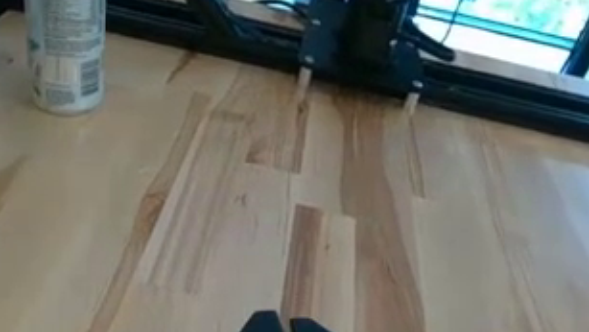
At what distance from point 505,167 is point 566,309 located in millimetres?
177

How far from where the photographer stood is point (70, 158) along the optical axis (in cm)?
43.5

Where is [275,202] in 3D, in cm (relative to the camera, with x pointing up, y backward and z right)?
(-2.7, -44.7, -1.5)

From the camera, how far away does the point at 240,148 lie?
49.8 cm

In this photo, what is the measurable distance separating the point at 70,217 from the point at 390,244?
0.708 feet

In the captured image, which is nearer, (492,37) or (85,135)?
(85,135)

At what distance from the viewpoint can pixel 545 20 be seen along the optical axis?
3543 mm

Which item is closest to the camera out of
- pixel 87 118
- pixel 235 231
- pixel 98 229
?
pixel 98 229

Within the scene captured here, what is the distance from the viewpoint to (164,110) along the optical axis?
0.521 meters

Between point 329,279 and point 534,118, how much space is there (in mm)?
359

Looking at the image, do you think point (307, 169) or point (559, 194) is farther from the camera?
point (559, 194)

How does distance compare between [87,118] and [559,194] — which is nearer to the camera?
[87,118]

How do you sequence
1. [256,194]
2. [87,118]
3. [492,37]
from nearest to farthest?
1. [256,194]
2. [87,118]
3. [492,37]

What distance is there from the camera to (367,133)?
56.9 cm

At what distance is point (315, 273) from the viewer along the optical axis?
15.46 inches

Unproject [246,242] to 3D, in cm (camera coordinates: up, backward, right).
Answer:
(-5.0, -40.2, -3.2)

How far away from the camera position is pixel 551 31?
11.656 feet

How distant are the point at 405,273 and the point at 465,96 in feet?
0.939

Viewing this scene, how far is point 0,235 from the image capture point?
354 mm

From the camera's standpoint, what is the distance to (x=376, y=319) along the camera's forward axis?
370 mm

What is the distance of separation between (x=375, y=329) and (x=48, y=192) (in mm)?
225

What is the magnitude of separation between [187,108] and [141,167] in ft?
0.341

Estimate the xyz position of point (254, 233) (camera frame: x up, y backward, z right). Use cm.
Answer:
(-4.5, -41.2, -2.8)
